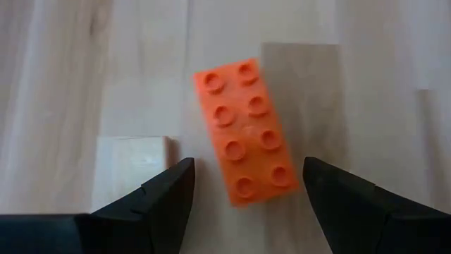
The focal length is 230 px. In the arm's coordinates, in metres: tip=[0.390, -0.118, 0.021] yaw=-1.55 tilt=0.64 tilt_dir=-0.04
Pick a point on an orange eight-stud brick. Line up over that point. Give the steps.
Orange eight-stud brick: at (246, 130)
Going straight down, the gripper lands at: (248, 169)
Gap right in the picture: about -0.003 m
Gap up in the picture: about 0.015 m
Picture right, in the arm's axes = (cos(yaw), sin(yaw)) = (cos(-1.55), sin(-1.55)) = (0.021, -1.000)
Picture up, in the arm's axes = (-sin(yaw), cos(yaw)) = (1.000, 0.021)
Move = gap right * picture right + gap up * picture up = -0.003 * (0.021, -1.000) + 0.015 * (1.000, 0.021) = (0.015, 0.003) m
Goal = tip + move = (0.390, -0.118) + (0.015, 0.003) = (0.405, -0.115) m
Length of the move = sqrt(0.015^2 + 0.003^2) = 0.015 m
Lined up before the move (within 0.02 m)? 0.015 < 0.02, so yes
